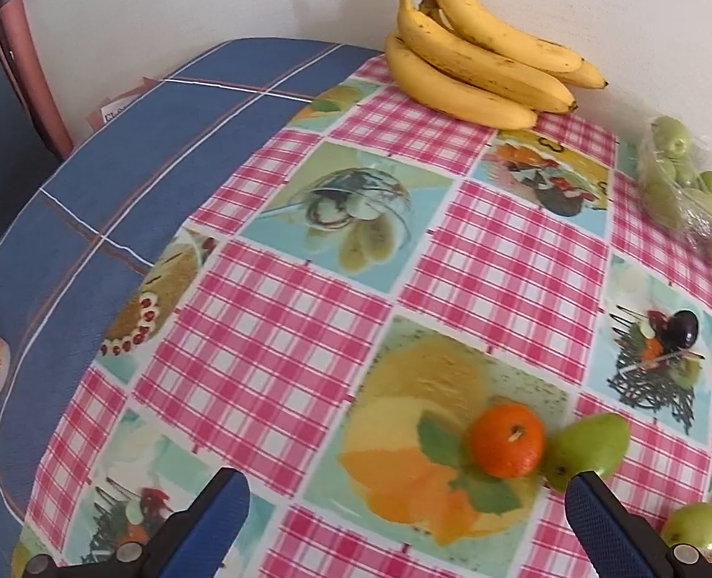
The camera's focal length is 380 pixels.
Identify whichever of the tangerine at (506, 440) and the spot at (280, 295) lies farther from the camera.
1: the spot at (280, 295)
2: the tangerine at (506, 440)
Answer: 1
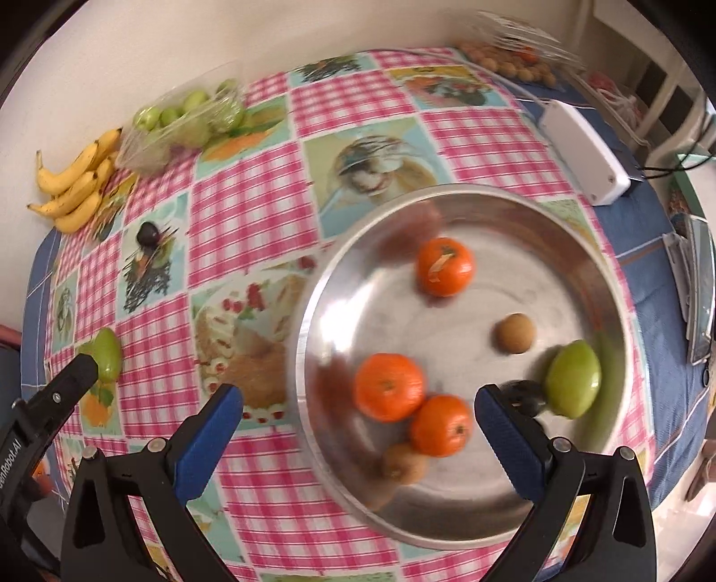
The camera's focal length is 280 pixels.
Identify whichever of the spot at (293, 411) and the spot at (140, 385) lies farther from the camera.
1: the spot at (293, 411)
2: the spot at (140, 385)
Answer: 2
